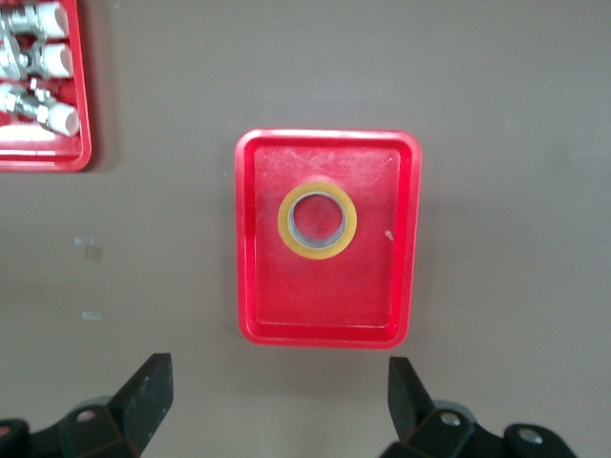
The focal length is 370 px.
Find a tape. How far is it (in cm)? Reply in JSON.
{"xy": [312, 248], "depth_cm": 53.0}
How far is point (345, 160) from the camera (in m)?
0.550
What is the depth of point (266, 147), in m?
0.550
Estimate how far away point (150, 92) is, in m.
0.545
